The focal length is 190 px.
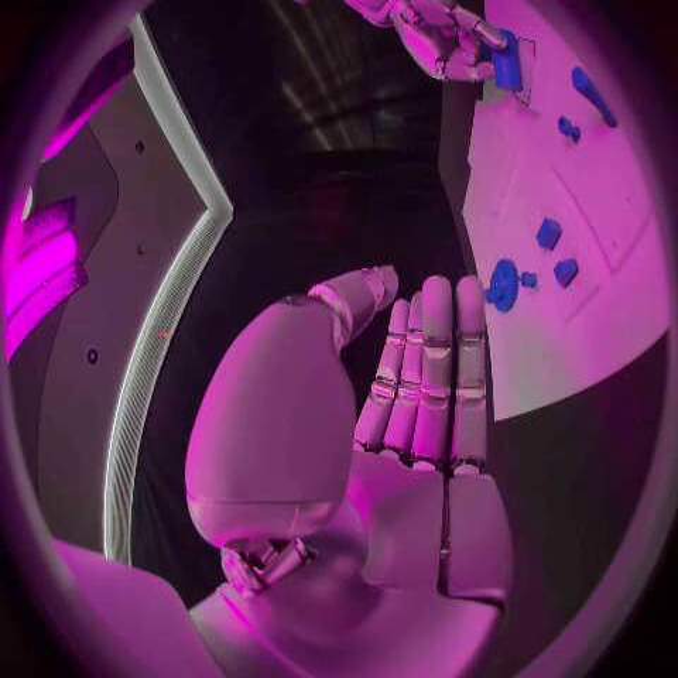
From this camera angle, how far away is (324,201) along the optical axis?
3.162 feet

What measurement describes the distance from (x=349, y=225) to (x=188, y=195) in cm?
155.5

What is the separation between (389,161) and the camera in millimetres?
852

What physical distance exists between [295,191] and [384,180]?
586mm

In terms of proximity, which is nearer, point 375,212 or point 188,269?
point 375,212

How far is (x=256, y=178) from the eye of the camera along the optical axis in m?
1.213

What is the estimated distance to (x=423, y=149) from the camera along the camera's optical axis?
28.96 inches

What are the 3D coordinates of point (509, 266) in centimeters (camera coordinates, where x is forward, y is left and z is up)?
(19.5, -23.0, 8.1)

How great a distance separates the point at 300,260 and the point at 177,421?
1.090m

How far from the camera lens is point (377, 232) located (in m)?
0.787

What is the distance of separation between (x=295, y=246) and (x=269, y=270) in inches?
6.91

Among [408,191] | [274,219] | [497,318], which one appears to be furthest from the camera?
[274,219]

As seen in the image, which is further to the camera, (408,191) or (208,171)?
(208,171)

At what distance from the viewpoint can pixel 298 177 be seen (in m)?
1.101

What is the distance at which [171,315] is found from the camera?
1125 millimetres

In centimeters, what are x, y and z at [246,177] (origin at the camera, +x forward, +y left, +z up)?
(122.9, 77.0, 105.8)

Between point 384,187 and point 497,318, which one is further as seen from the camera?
point 384,187

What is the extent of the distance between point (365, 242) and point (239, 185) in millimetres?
1255

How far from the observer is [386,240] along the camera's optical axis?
76.0 centimetres

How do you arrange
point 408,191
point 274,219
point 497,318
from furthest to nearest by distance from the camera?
point 274,219, point 408,191, point 497,318

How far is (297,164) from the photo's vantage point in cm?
104.9

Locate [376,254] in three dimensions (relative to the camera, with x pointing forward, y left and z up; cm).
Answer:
(75.5, -14.4, 28.2)

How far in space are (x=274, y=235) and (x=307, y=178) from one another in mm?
401
